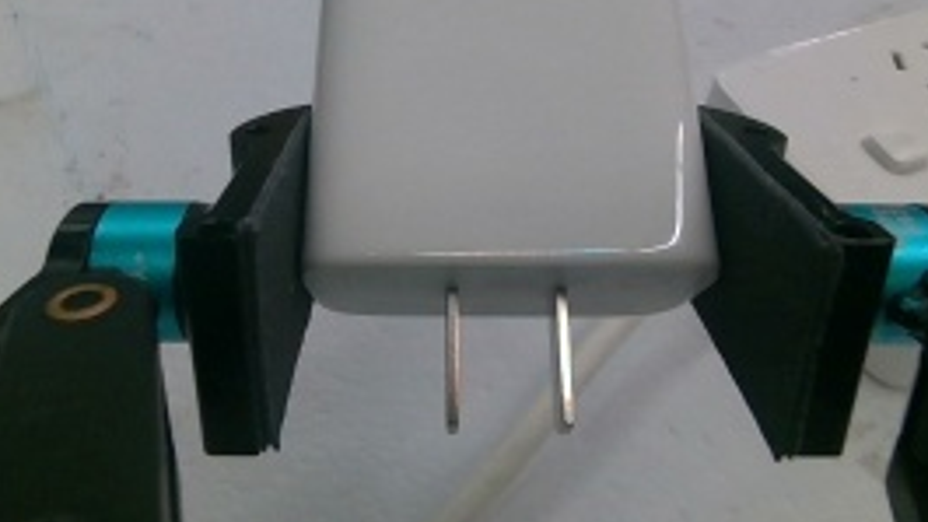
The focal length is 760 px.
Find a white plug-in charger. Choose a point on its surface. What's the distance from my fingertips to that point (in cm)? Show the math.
Where the fingertips would meet: at (500, 199), depth ≈ 11.2 cm
White plug-in charger: at (509, 190), depth ≈ 9.5 cm
Forward = object depth - fingertip depth = 9.5 - 11.2 = -1.7 cm
Right of the fingertips ≈ -0.1 cm
Down from the fingertips ≈ -0.2 cm
Total distance = sqrt(forward^2 + right^2 + down^2) = sqrt((-1.7)^2 + (-0.1)^2 + (-0.2)^2) = 1.7 cm
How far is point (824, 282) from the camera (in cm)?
7.5
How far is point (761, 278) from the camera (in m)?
0.087
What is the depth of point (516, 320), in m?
0.187
